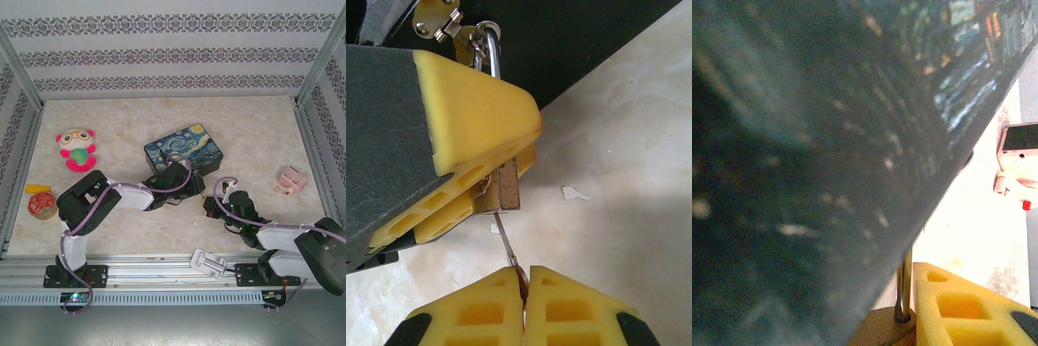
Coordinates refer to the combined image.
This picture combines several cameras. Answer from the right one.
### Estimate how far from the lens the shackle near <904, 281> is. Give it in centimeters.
About 8.4 cm.

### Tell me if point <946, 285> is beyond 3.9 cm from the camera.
Yes.

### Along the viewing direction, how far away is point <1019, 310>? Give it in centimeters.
About 6.3 cm.

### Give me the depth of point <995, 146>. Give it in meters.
About 0.335 m.

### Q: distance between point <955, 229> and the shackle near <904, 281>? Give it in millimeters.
About 171 mm.

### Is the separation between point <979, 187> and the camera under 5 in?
No.

